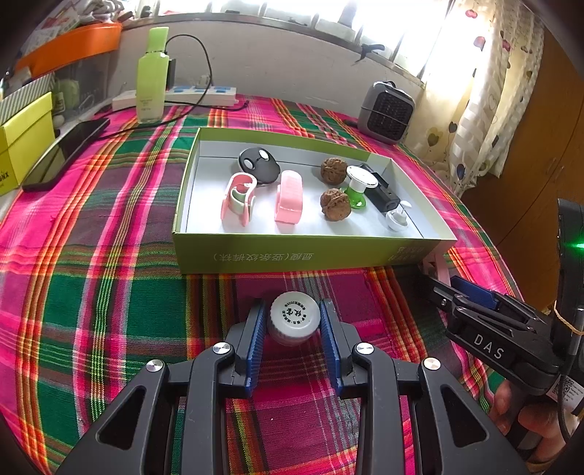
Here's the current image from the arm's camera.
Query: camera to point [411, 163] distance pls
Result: 16.0 in
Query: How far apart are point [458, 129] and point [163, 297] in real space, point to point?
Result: 30.1 in
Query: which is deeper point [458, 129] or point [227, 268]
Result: point [458, 129]
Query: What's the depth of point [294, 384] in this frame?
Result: 4.1 in
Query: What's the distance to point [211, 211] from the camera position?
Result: 6.5 in
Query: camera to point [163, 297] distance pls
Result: 4.5 in
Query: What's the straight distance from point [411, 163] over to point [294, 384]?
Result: 18.4 in
